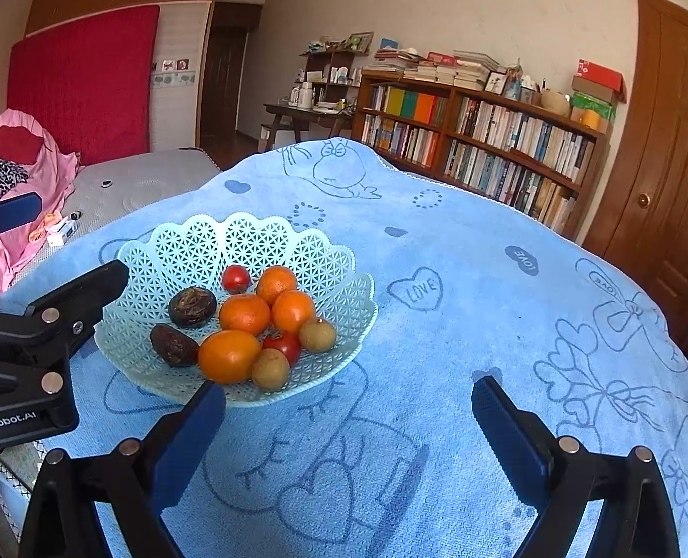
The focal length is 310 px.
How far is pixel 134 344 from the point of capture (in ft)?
0.591

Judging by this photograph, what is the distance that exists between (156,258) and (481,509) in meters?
0.327

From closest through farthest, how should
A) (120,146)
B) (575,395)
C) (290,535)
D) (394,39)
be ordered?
(290,535)
(575,395)
(394,39)
(120,146)

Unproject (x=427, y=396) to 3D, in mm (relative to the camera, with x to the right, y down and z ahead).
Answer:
(64, 90, 218)

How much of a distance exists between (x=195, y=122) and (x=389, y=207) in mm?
3581

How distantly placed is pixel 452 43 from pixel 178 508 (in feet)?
7.227

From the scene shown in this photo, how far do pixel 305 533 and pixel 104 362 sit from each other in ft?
0.627

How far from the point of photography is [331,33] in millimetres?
2407

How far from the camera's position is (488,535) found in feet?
0.408

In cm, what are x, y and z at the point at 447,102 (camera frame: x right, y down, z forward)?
(56.4, -98.6, 143.5)

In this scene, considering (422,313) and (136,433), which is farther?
(422,313)

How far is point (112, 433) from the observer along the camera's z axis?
142 millimetres

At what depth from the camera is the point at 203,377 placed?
0.604ft

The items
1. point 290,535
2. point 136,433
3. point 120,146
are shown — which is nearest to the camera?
point 290,535

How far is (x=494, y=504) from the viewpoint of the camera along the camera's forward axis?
144mm

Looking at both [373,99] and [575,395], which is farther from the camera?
[373,99]

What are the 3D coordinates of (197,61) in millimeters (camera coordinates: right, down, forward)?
(-1713, -2576, 2637)

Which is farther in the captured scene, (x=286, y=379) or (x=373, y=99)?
(x=373, y=99)

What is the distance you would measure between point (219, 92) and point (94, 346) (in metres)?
6.043

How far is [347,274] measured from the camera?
26.5 cm

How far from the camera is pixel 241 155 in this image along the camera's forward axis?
3.603m

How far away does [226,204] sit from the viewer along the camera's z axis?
34.9 centimetres

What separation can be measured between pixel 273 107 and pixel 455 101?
194.5 centimetres
